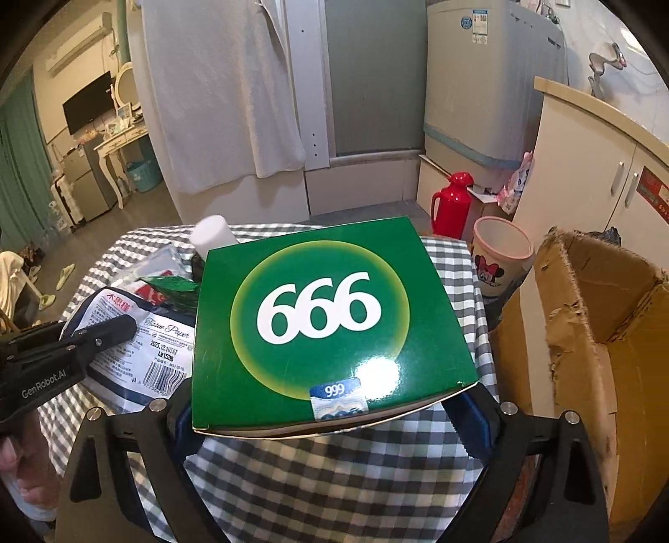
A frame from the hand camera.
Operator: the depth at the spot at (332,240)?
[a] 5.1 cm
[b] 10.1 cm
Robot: [b]
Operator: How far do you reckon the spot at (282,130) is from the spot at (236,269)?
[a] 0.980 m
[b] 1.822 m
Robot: [a]
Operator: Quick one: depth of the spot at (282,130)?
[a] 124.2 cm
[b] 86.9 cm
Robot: [b]
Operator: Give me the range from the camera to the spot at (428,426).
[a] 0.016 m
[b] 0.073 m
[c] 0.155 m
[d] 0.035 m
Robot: [c]
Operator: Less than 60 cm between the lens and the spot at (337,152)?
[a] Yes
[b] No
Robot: [b]
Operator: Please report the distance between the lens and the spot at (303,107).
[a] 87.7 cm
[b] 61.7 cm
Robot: [a]
